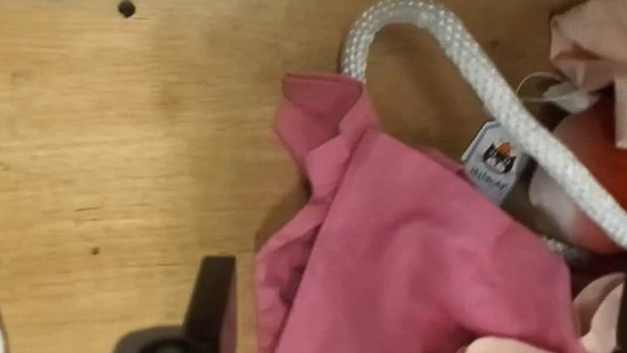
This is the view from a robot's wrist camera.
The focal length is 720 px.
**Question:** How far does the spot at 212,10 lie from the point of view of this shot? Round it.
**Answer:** 39 cm.

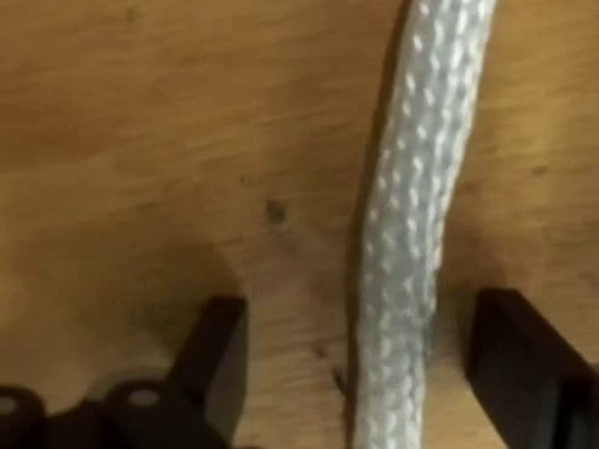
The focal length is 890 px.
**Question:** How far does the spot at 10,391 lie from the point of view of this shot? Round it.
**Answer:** 12 cm.

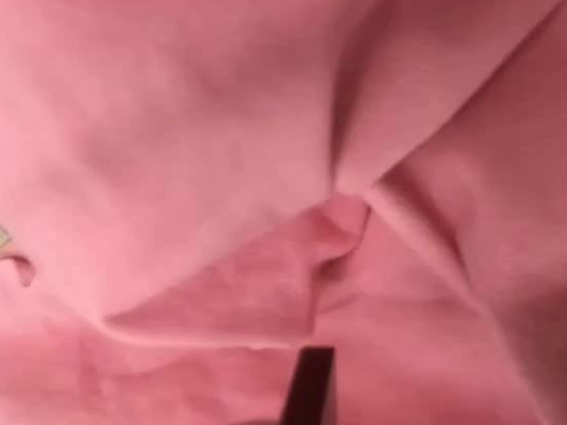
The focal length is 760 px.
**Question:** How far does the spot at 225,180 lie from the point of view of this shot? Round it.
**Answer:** 18 cm.

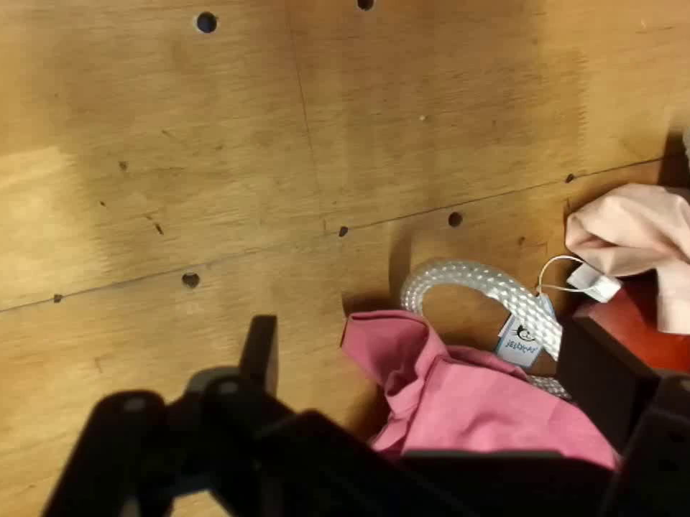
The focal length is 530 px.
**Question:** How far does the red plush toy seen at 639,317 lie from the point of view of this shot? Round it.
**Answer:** 31 cm.

